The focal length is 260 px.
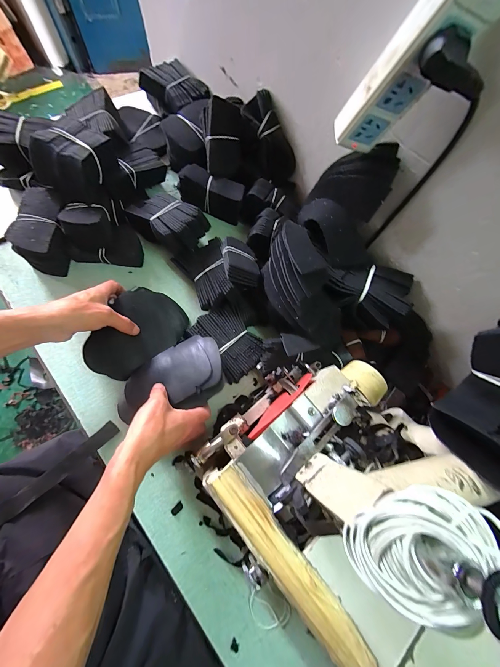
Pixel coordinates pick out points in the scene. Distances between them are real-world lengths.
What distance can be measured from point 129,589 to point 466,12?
698 millimetres

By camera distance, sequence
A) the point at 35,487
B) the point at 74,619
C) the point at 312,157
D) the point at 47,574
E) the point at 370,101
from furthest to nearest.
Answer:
the point at 312,157, the point at 35,487, the point at 370,101, the point at 47,574, the point at 74,619

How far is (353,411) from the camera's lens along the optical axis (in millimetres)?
324

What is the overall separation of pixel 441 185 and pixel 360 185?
0.306ft

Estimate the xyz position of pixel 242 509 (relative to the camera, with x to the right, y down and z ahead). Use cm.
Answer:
(-0.9, 19.3, 28.0)

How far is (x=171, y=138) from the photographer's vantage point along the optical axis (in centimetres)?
48.4

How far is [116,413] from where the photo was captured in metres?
0.414

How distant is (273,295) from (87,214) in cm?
32.8

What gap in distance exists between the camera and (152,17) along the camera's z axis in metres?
0.640

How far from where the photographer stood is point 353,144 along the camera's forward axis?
313mm

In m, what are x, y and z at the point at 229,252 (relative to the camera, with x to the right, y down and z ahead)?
(-0.035, -0.138, 0.436)

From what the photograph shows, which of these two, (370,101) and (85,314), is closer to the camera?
(370,101)

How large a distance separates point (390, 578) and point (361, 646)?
222 millimetres

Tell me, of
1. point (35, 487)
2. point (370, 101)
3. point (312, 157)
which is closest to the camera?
point (370, 101)

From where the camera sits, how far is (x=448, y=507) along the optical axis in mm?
129

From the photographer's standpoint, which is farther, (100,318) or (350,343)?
(350,343)

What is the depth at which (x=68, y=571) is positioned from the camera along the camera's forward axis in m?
0.226

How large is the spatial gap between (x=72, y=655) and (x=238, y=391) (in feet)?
1.032

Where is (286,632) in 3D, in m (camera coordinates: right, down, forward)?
(0.052, 0.421, 0.359)

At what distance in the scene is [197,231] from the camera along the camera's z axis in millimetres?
456

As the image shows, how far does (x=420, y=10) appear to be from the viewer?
206 millimetres

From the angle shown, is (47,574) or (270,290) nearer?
(47,574)

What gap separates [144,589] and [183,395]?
0.277 m
